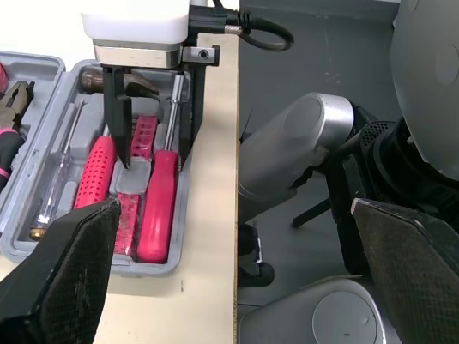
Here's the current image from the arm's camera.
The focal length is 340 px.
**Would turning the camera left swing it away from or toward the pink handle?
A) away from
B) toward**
B)

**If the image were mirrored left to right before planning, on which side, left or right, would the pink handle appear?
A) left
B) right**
B)

